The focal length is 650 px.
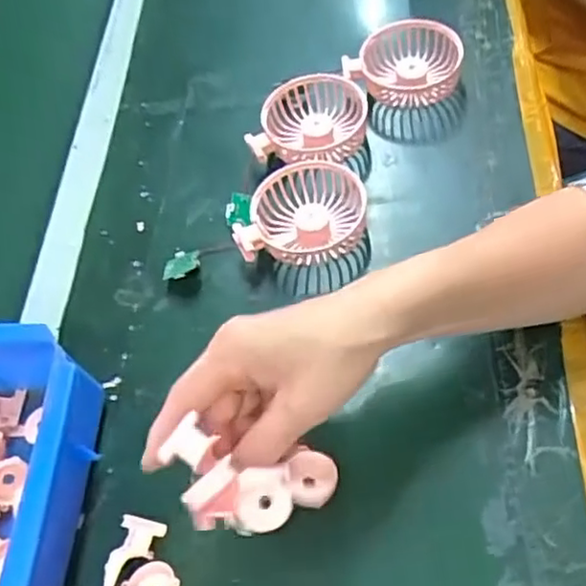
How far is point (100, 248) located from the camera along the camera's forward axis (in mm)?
559

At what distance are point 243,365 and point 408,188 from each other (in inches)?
10.40

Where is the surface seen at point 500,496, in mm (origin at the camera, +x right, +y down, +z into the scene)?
(129, 127, 393)

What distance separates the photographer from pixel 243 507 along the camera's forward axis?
341 millimetres

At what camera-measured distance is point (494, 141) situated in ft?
1.791

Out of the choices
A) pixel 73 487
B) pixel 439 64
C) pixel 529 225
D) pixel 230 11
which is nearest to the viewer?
pixel 529 225

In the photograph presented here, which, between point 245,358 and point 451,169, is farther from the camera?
point 451,169

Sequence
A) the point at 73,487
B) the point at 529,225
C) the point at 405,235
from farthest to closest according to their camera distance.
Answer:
the point at 405,235
the point at 73,487
the point at 529,225

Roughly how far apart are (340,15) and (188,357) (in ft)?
1.955

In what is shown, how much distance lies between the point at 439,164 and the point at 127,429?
0.325 meters

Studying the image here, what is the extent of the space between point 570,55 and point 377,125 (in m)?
0.285

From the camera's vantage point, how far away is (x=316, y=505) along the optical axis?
1.130 ft

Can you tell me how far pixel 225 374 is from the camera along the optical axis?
13.18 inches

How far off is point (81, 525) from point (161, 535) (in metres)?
0.064

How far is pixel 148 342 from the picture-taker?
510 mm

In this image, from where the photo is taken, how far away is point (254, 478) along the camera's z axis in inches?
13.47

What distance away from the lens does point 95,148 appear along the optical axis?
2.244 ft

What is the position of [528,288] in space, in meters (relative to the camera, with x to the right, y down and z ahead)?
(0.140, -0.003, 0.379)

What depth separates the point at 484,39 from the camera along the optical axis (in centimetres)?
61.4

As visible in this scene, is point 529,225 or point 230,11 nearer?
point 529,225

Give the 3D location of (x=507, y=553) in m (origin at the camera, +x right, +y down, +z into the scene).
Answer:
(0.128, 0.156, 0.376)

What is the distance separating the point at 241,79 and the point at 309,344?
76.6cm

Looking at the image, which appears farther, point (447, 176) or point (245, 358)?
point (447, 176)
